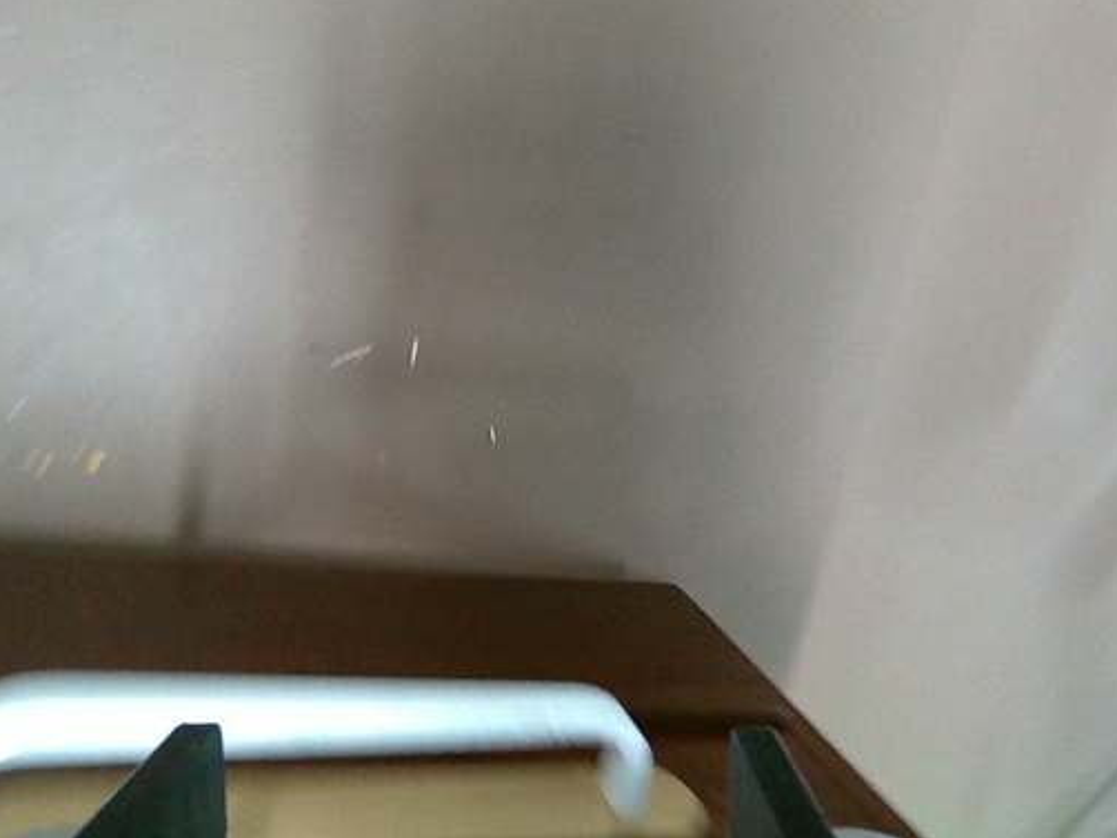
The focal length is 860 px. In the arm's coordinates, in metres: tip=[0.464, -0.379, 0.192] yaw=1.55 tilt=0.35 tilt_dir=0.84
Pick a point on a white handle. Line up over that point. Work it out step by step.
White handle: at (283, 739)
Going straight down, the gripper lands at: (375, 434)
Gap right in the image ≈ -0.039 m
Gap up in the image ≈ -0.027 m
Image right, in the arm's axes = (cos(yaw), sin(yaw)) = (cos(1.55), sin(1.55)) = (0.021, 1.000)
Image up, in the arm's axes = (-sin(yaw), cos(yaw)) = (-1.000, 0.021)
Move = gap right * image right + gap up * image up = -0.039 * (0.021, 1.000) + (-0.027) * (-1.000, 0.021) = (0.026, -0.040) m
New position = tip + move = (0.464, -0.379) + (0.026, -0.040) = (0.490, -0.419) m
Distance to move = sqrt(0.026^2 + (-0.040)^2) = 0.048 m
Already lined up (within 0.02 m)? 0.048 >= 0.02, so no
